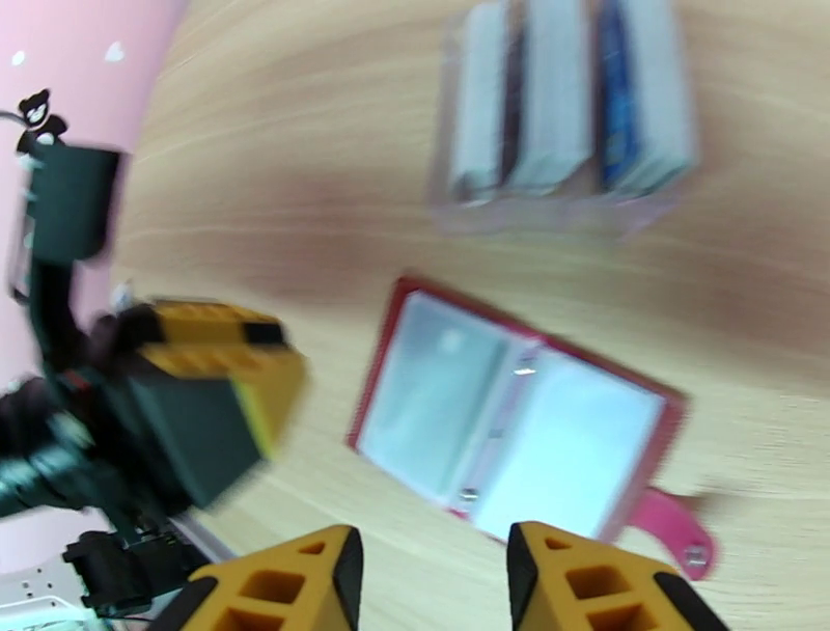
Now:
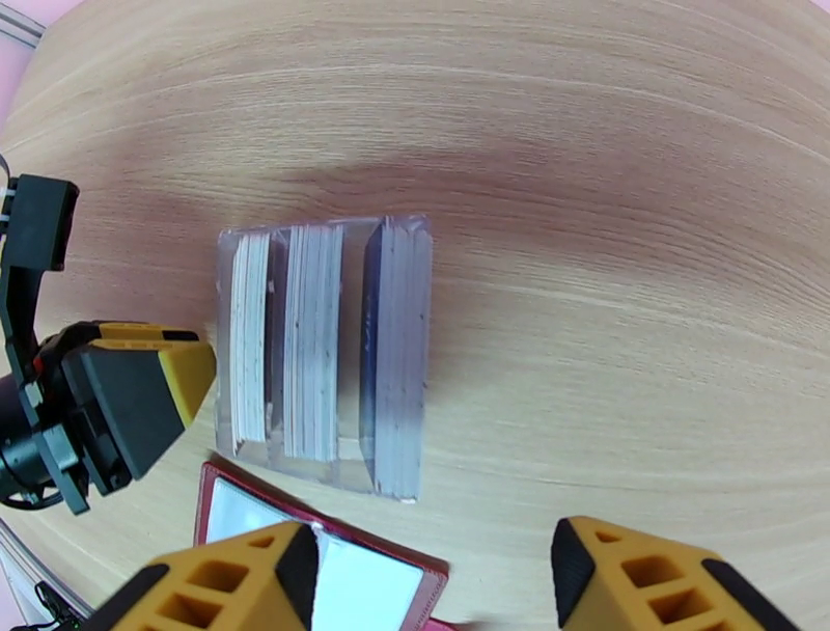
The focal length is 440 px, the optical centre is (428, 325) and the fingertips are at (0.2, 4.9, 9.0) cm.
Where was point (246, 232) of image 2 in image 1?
[480, 2]
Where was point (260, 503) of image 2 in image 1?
[466, 314]
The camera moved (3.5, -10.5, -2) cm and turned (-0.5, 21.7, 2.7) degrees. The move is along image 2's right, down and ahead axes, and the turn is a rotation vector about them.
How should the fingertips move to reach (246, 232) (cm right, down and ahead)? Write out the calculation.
In image 1: (480, 2)
Lens distortion: too large to triangulate
Depth by eye ≈ 16.5 cm
Right of the camera ≈ -7.5 cm
Down from the camera ≈ -3.8 cm
Offset = (right, down, depth) − fingertips = (-7.5, -3.8, 16.5) − (0.2, 4.9, 9.0) = (-7.7, -8.7, 7.5) cm
If I closed now, would that point be between the fingertips? no
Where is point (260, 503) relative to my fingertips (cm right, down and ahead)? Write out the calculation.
In image 1: (466, 314)
Lens distortion: too large to triangulate
Depth by eye ≈ 21.7 cm
Right of the camera ≈ -9.4 cm
Down from the camera ≈ 10.0 cm
Offset = (right, down, depth) − fingertips = (-9.4, 10.0, 21.7) − (0.2, 4.9, 9.0) = (-9.6, 5.1, 12.7) cm
If I closed now, would that point be between the fingertips? no
